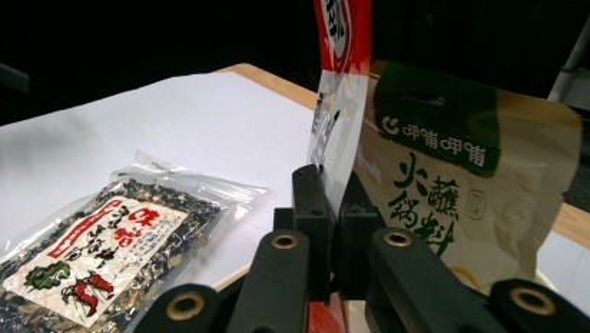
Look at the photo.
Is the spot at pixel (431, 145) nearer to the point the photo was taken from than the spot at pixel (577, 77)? yes
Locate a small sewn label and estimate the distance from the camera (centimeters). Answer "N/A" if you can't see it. N/A
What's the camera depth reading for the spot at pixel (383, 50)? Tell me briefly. Somewhere near 150.9 cm.
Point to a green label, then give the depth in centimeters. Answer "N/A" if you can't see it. (448, 115), 14.6 cm
